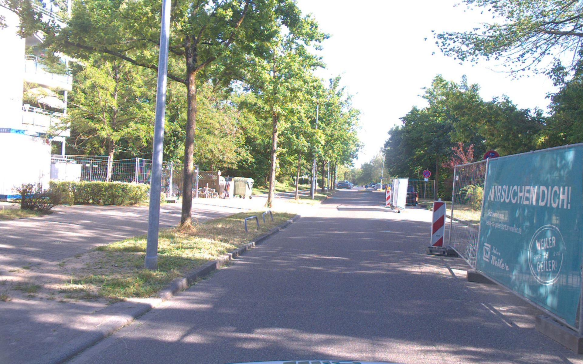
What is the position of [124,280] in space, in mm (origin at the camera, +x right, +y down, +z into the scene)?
(-2373, 1339, 6776)

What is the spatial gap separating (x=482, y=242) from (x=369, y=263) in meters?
2.23

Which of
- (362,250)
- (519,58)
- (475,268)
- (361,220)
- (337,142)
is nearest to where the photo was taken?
(475,268)

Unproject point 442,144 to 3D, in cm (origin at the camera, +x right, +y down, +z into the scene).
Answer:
(1366, -310, 4567)

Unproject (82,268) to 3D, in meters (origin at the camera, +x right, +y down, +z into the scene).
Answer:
(-3.31, 1.32, 7.60)

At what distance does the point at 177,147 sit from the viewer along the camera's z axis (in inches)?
1382

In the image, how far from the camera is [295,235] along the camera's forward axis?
14.5 m

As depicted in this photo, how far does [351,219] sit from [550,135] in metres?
8.82

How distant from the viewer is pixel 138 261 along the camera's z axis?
27.5ft

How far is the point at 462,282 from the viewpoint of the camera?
25.8 feet

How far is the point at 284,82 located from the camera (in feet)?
82.4

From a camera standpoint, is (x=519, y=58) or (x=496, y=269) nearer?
(x=496, y=269)

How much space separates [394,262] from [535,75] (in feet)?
42.7

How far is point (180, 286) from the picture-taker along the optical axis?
22.5ft

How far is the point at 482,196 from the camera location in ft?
29.0

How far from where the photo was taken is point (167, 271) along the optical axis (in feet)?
25.1

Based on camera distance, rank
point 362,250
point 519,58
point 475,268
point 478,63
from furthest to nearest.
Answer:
1. point 519,58
2. point 478,63
3. point 362,250
4. point 475,268

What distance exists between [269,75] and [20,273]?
16899 millimetres

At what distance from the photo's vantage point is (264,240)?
13.2 meters

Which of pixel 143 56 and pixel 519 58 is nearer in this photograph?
pixel 143 56

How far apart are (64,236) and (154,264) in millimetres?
3977

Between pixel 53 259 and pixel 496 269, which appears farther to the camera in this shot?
pixel 53 259

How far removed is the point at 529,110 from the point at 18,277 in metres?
15.4
